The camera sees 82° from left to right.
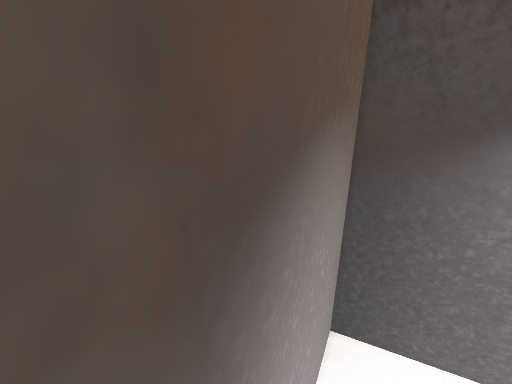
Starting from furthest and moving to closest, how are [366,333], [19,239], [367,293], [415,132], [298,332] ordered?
[366,333], [367,293], [415,132], [298,332], [19,239]

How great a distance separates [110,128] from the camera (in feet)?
0.709

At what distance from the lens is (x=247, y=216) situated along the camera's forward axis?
1.569 ft

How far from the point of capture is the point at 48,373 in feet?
0.675

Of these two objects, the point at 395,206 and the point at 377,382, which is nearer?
the point at 395,206

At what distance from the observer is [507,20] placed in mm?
1250

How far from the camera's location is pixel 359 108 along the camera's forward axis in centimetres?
166.8

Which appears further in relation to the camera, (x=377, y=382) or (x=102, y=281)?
(x=377, y=382)

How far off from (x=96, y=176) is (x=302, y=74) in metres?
0.506

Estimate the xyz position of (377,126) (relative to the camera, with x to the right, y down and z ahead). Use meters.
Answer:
(0.688, -0.371, 1.675)

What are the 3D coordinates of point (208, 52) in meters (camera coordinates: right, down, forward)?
(-0.049, -0.145, 0.307)

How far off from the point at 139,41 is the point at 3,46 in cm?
9.5

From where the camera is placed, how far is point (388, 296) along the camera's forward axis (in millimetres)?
2236

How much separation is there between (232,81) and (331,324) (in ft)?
9.026

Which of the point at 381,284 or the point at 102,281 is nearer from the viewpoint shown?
the point at 102,281

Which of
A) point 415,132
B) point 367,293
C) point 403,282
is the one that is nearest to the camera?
point 415,132

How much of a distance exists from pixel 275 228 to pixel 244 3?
0.412m

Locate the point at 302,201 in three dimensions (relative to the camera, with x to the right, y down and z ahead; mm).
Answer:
(127, 26, 810)

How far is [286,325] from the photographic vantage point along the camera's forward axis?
0.907 metres

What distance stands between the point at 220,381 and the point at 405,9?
164.1 cm

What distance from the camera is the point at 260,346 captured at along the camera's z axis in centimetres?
68.4

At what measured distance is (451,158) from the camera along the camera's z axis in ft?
5.238

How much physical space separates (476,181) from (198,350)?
1.767m
